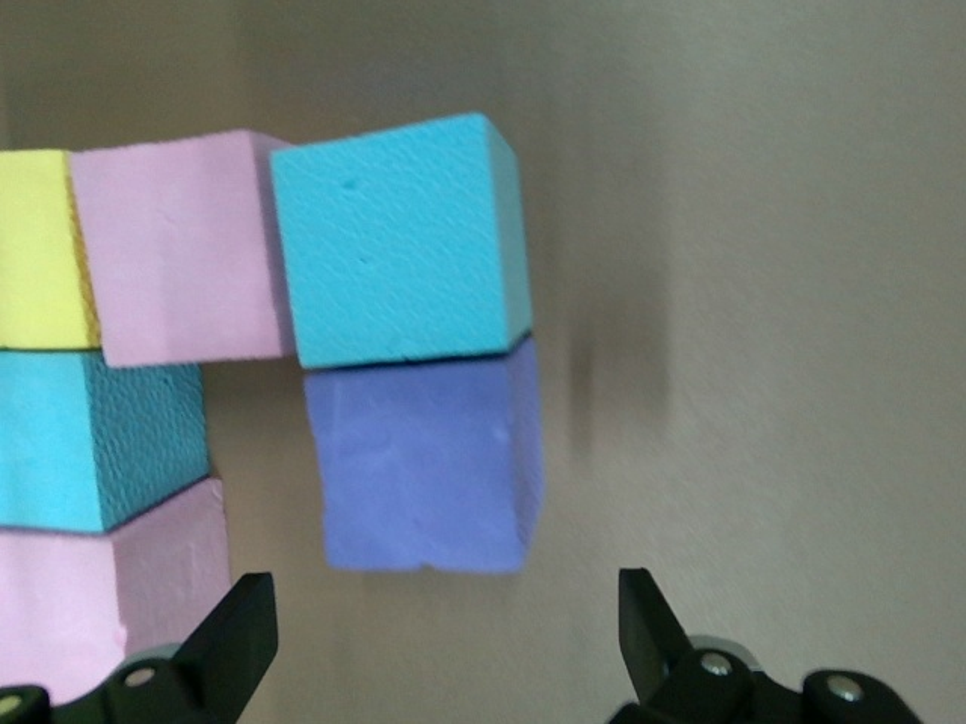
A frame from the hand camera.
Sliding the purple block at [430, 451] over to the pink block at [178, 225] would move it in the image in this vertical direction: up.
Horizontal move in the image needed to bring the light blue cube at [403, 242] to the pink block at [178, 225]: left.
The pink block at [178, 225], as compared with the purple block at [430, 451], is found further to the left in the image.
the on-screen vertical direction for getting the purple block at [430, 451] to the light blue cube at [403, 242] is up
